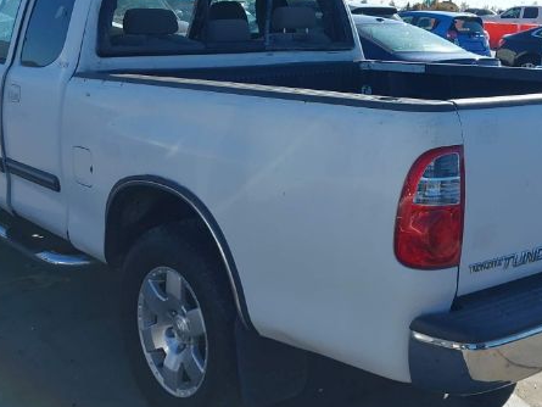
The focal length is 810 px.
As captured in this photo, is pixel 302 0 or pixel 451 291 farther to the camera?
pixel 302 0

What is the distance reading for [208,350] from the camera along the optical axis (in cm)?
319

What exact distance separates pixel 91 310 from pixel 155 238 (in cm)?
156

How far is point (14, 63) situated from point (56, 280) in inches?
57.8

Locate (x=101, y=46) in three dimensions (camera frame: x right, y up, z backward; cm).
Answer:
(-84, 78, -406)

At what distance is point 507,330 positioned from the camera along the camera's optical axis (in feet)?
8.01

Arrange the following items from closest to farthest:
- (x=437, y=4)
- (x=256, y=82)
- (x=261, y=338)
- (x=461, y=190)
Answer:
(x=461, y=190) → (x=261, y=338) → (x=256, y=82) → (x=437, y=4)

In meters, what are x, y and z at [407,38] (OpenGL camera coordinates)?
(1.79, 2.17, -10.51)

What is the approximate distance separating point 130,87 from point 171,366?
47.3 inches

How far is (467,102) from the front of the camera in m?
2.43

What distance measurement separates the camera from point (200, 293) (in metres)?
3.18

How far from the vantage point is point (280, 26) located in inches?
188

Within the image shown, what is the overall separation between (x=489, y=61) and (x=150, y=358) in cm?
954

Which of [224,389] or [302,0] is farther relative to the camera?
[302,0]

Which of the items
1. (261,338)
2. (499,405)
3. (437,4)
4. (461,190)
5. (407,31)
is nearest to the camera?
(461,190)

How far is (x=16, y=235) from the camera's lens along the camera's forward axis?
185 inches

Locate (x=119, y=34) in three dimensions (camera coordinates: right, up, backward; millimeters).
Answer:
(-771, 865, -4173)

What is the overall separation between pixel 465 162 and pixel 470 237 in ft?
0.79

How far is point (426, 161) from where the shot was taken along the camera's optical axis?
7.74 feet

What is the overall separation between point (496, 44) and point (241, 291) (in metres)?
25.9

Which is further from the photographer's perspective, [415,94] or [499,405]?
[415,94]

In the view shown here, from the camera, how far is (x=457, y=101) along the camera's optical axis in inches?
96.0

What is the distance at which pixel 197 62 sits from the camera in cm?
440
